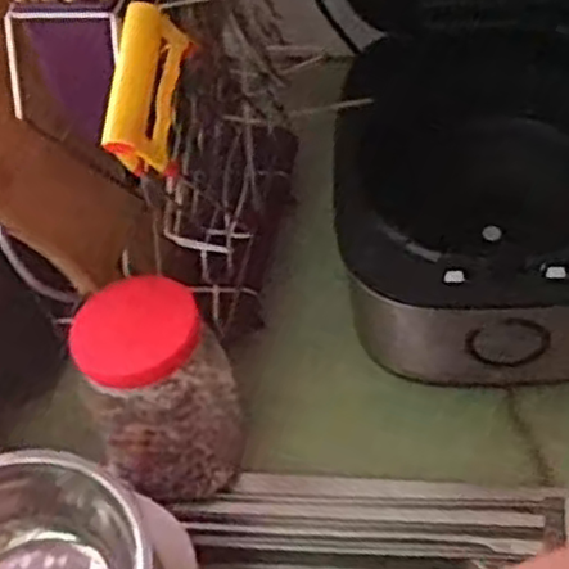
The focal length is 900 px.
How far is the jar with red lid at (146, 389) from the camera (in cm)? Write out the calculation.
Edge pixels: (121, 279), (200, 501)
True size ≈ 17.8 cm
Size in pixels = sqrt((200 - 121)^2 + (501 - 279)^2) = 236 px
Distance = focal length * true size / size in pixels = 900 * 17.8 / 236 = 67.9 cm
